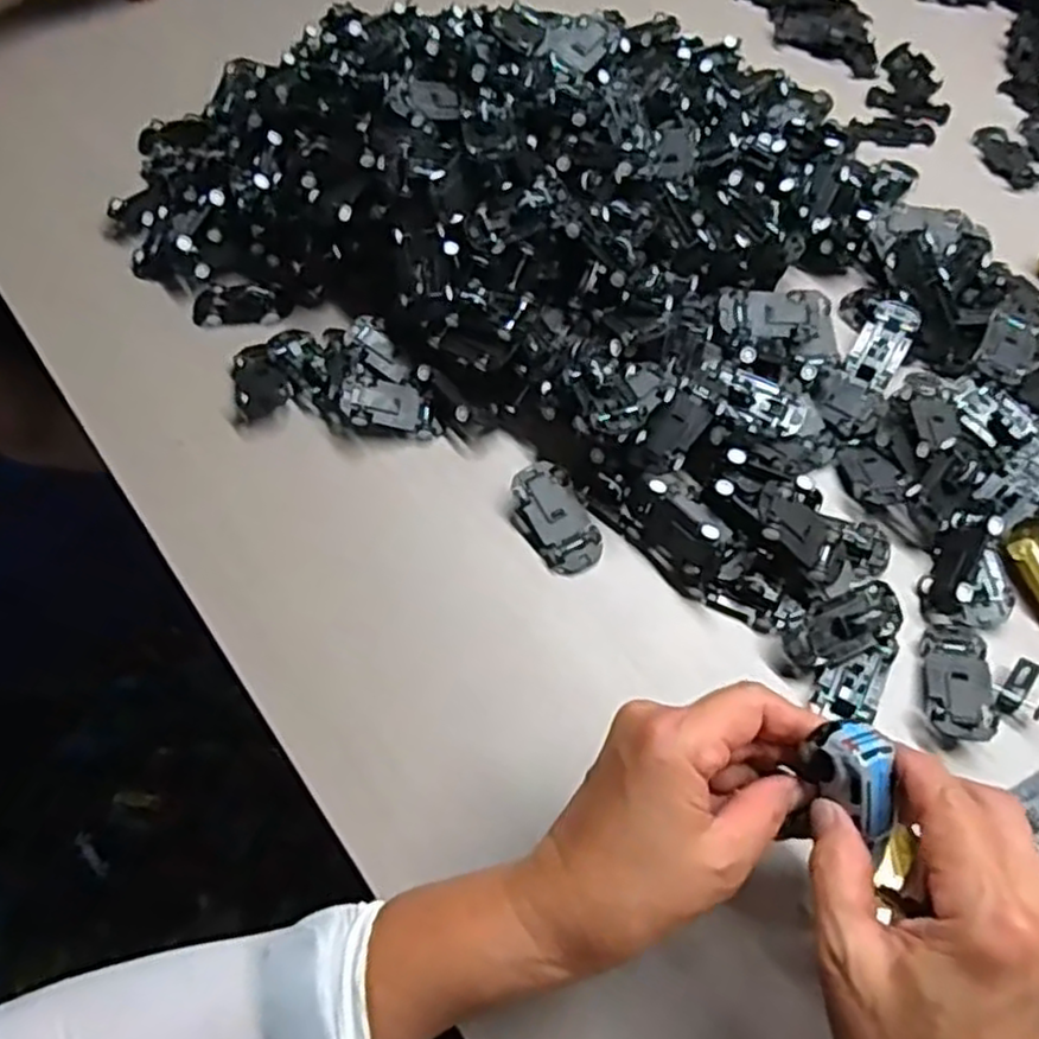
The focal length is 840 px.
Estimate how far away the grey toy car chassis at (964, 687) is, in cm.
42.3
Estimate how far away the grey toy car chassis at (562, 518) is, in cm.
47.4
